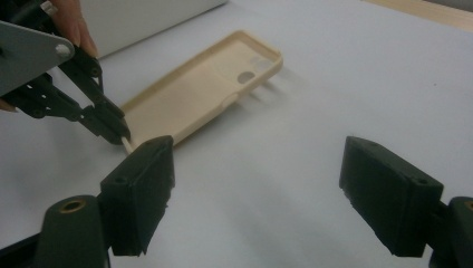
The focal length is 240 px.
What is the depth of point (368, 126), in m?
0.216
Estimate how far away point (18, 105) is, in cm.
17.5
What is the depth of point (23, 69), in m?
0.155
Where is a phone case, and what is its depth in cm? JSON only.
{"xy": [192, 94], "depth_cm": 24.7}
